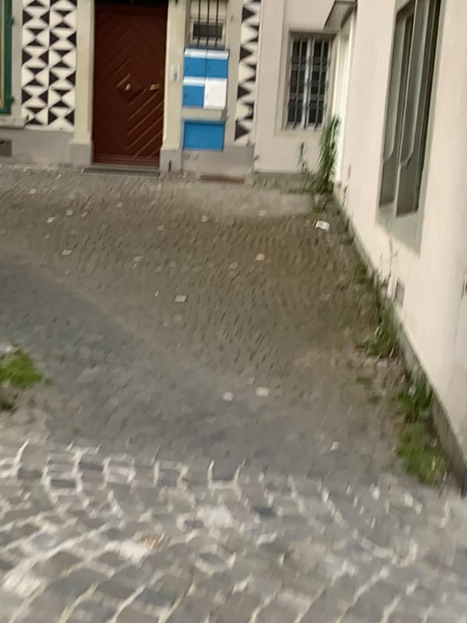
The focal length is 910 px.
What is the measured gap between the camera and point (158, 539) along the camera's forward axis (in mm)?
2891

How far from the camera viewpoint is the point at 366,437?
13.3ft

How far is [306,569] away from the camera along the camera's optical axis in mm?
2833

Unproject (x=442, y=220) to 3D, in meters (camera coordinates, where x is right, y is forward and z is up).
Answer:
(0.98, 4.25, 0.42)

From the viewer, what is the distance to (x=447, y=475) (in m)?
3.72

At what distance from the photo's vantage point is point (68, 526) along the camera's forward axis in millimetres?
2890

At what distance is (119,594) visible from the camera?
2.54m

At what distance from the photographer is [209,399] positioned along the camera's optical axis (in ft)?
14.3

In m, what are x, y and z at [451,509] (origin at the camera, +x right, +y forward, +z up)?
(0.81, 3.43, -0.74)

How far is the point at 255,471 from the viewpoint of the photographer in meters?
3.56

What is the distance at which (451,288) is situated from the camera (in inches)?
156
